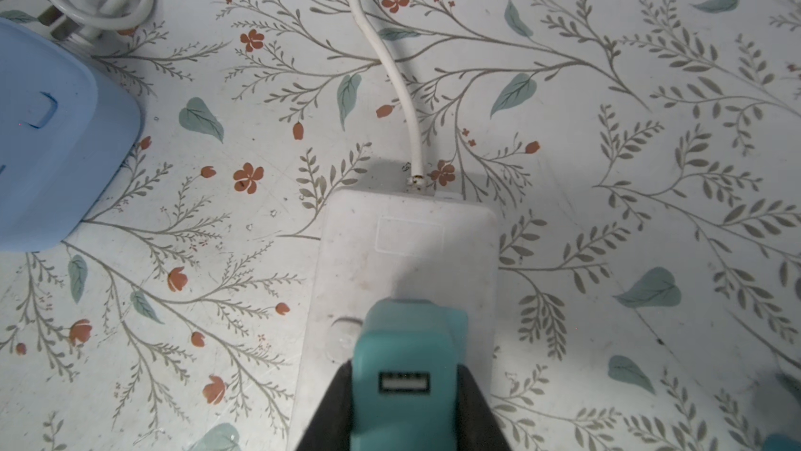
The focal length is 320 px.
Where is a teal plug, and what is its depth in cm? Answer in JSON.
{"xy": [410, 347], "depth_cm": 7.9}
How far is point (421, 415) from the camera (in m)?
0.078
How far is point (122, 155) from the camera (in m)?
0.177
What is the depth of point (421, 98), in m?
0.184
